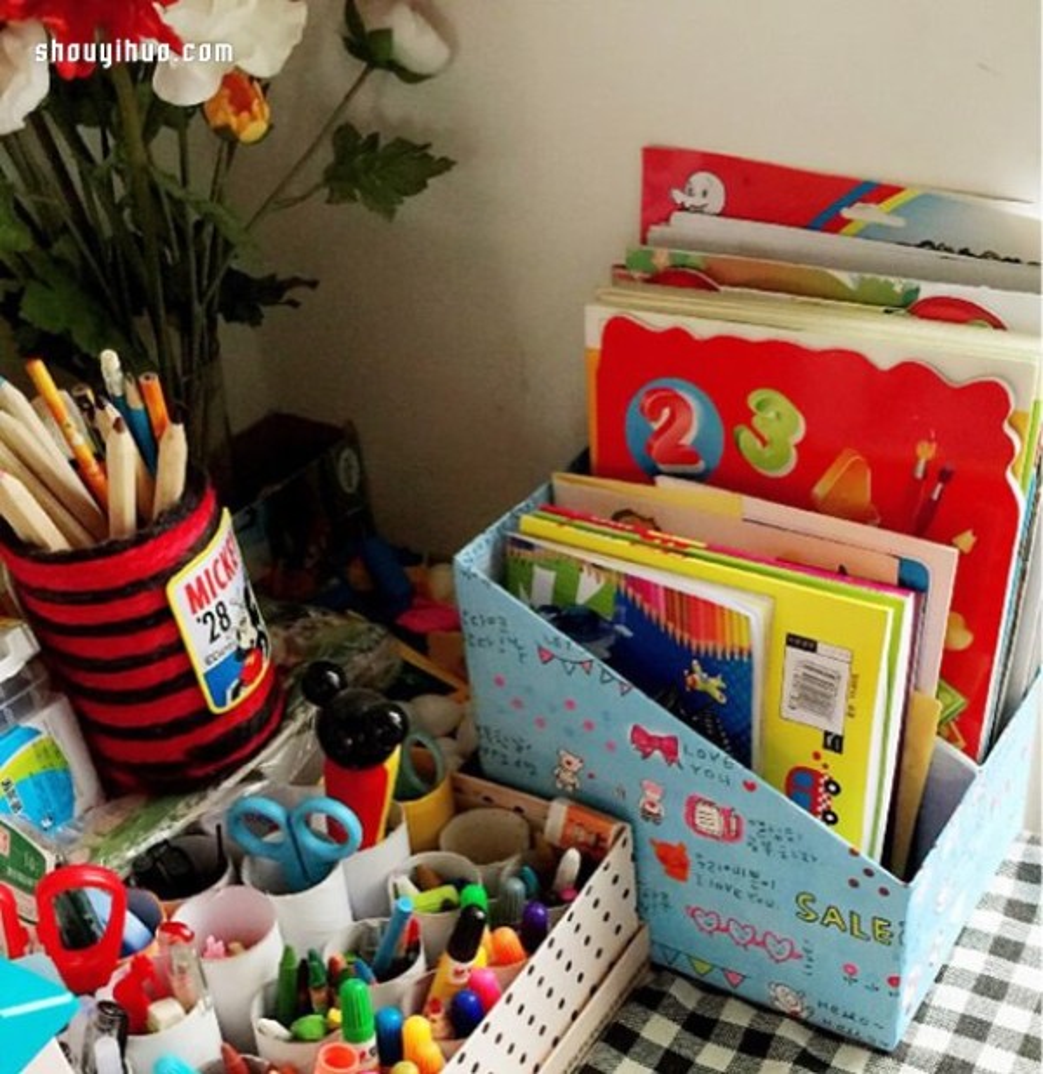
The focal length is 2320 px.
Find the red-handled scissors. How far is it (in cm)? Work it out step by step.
Location: (80, 923)
Edge pixels: (75, 866), (87, 991)
Span in the image = √((87 - 75)² + (991 - 866)²) = 126 px
True span ≈ 5.3 cm
Distance from the camera = focal length × true span / span in the image = 2320 × 5.3 / 126 = 97.6 cm
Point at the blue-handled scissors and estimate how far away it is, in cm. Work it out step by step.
Location: (296, 835)
Edge pixels: (228, 822), (357, 847)
Span in the image = √((357 - 228)² + (847 - 822)²) = 131 px
True span ≈ 5.9 cm
Distance from the camera = focal length × true span / span in the image = 2320 × 5.9 / 131 = 104.5 cm
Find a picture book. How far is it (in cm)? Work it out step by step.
Location: (833, 442)
Edge pixels: (590, 313), (1017, 543)
Span in the image = √((1017 - 590)² + (543 - 313)²) = 485 px
True span ≈ 22.3 cm
Distance from the camera = focal length × true span / span in the image = 2320 × 22.3 / 485 = 106.7 cm
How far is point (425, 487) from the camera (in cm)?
134.3
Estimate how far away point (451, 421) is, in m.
1.299
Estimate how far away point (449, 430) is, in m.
1.304
